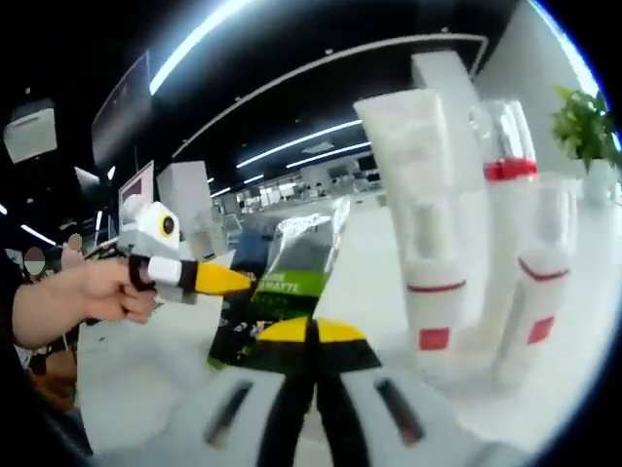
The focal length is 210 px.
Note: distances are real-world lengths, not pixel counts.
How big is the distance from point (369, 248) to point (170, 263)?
36.9 cm

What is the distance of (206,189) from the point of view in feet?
14.952

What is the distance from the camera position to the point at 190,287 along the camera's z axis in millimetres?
151

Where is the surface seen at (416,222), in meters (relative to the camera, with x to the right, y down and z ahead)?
(0.045, -0.004, 0.079)

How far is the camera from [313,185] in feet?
17.204

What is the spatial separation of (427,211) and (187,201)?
198.36 inches

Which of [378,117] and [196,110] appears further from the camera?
[196,110]

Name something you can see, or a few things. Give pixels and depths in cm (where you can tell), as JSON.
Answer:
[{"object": "potted plant", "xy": [584, 121]}, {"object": "shorter tube", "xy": [540, 282]}, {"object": "green-and-black sachet", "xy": [282, 291], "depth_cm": 14.3}, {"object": "red band", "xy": [511, 170]}, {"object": "wide tube", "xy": [420, 233], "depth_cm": 7.8}, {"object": "white tabletop", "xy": [369, 291], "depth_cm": 24.8}]

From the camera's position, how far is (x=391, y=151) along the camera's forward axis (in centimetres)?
10.2

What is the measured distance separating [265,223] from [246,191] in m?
5.517

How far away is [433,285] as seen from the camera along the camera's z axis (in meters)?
0.072

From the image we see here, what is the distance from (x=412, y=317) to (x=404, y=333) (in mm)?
95

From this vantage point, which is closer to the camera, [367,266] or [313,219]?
[313,219]

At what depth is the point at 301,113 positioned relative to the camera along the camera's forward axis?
12.019 ft

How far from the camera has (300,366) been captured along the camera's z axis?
0.070 metres

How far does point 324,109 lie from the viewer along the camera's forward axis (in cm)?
360.5

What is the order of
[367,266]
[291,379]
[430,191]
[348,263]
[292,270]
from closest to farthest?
[291,379], [430,191], [292,270], [367,266], [348,263]

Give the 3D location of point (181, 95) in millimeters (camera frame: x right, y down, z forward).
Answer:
(-1873, -2002, 2011)
